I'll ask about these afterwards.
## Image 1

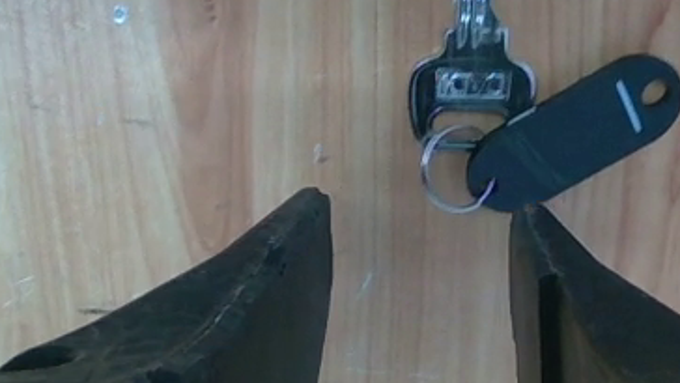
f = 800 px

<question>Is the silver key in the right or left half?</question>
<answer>right</answer>
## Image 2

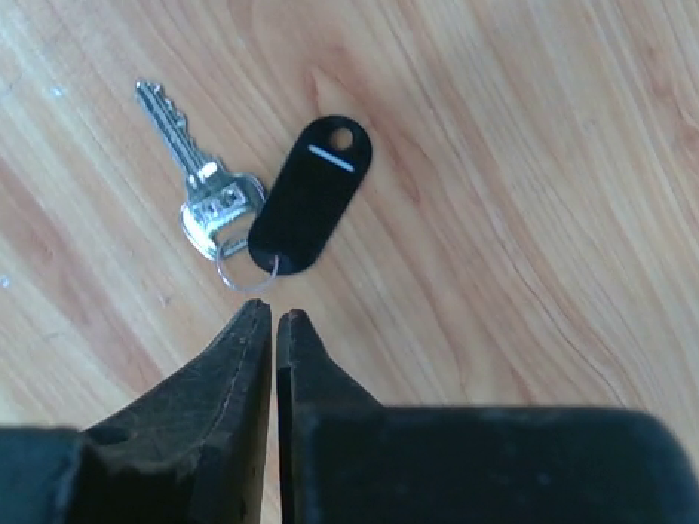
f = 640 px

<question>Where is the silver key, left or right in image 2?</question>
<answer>left</answer>
